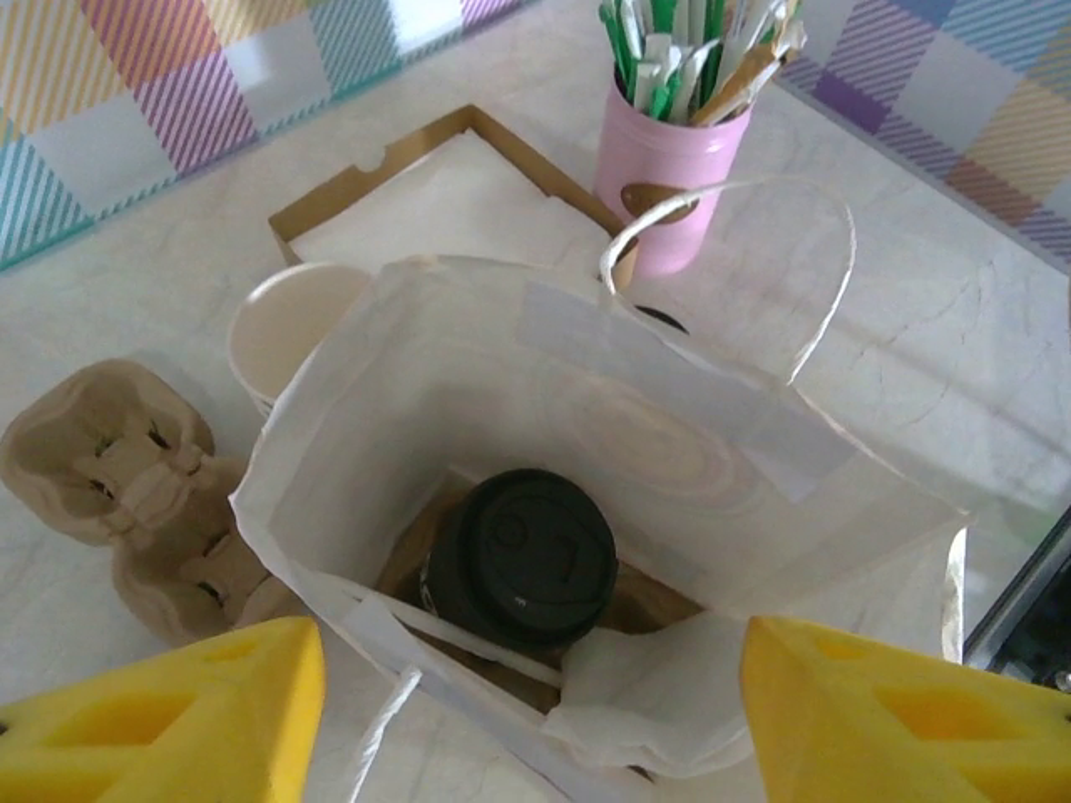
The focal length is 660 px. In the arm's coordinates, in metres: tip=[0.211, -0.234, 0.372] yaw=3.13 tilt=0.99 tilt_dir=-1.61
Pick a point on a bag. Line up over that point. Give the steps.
Bag: at (670, 420)
Going straight down, the gripper lands at: (513, 725)
Gap right in the picture ≈ 0.064 m
Gap up in the picture ≈ 0.114 m
Picture right, in the arm's axes = (cos(yaw), sin(yaw)) = (cos(3.13), sin(3.13)) = (-1.000, 0.012)
Picture up, in the arm's axes = (-sin(yaw), cos(yaw)) = (-0.012, -1.000)
Move = gap right · picture right + gap up · picture up = 0.064 · (-1.000, 0.012) + 0.114 · (-0.012, -1.000) = (-0.065, -0.113) m
Goal = tip + move = (0.211, -0.234) + (-0.065, -0.113) = (0.146, -0.347) m
Distance to move = √((-0.065)² + (-0.113)²) = 0.130 m
Lined up before moving (within 0.02 m)? 0.130 ≥ 0.02, so no
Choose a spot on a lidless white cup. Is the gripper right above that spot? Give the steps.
Lidless white cup: at (298, 335)
Going straight down, the gripper lands at: (513, 725)
Gap right in the picture ≈ -0.117 m
Gap up in the picture ≈ 0.196 m
Picture right, in the arm's axes = (cos(yaw), sin(yaw)) = (cos(3.13), sin(3.13)) = (-1.000, 0.012)
Picture up, in the arm's axes = (-sin(yaw), cos(yaw)) = (-0.012, -1.000)
Move = gap right · picture right + gap up · picture up = -0.117 · (-1.000, 0.012) + 0.196 · (-0.012, -1.000) = (0.115, -0.197) m
Goal = tip + move = (0.211, -0.234) + (0.115, -0.197) = (0.326, -0.431) m
Distance to move = √(0.115² + (-0.197)²) = 0.228 m
Lined up (within 0.02 m)? 0.228 ≥ 0.02, so no
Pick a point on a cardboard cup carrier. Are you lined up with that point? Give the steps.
Cardboard cup carrier: at (126, 504)
Going straight down, the gripper lands at: (513, 725)
Gap right in the picture ≈ -0.234 m
Gap up in the picture ≈ 0.131 m
Picture right, in the arm's axes = (cos(yaw), sin(yaw)) = (cos(3.13), sin(3.13)) = (-1.000, 0.012)
Picture up, in the arm's axes = (-sin(yaw), cos(yaw)) = (-0.012, -1.000)
Move = gap right · picture right + gap up · picture up = -0.234 · (-1.000, 0.012) + 0.131 · (-0.012, -1.000) = (0.232, -0.134) m
Goal = tip + move = (0.211, -0.234) + (0.232, -0.134) = (0.443, -0.368) m
Distance to move = √(0.232² + (-0.134)²) = 0.268 m
Lined up (within 0.02 m)? 0.268 ≥ 0.02, so no
